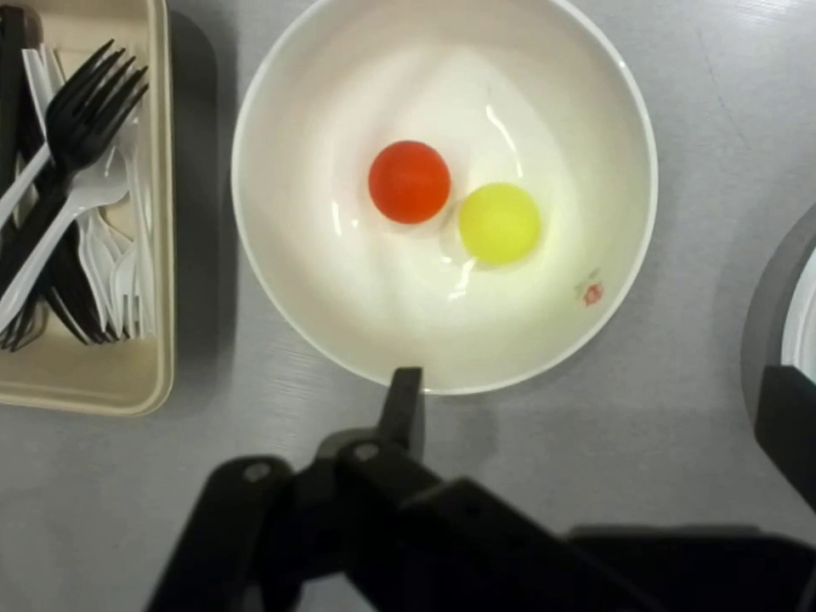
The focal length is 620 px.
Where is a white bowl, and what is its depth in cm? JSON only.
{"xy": [304, 213], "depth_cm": 30.6}
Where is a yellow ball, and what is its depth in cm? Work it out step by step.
Location: (499, 223)
Endpoints: (491, 184), (509, 264)
Apparent span = √((509 - 491)² + (264 - 184)²) = 82 px
Actual span ≈ 4.0 cm
Distance = focal length · actual span / apparent span = 620 · 4.0 / 82 = 30.2 cm
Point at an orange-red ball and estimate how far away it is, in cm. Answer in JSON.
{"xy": [408, 182], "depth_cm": 29.0}
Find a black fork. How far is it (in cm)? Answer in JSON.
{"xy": [76, 140], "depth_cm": 30.3}
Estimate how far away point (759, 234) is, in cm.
32.5
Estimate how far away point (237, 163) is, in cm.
25.8
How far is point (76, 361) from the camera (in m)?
0.351
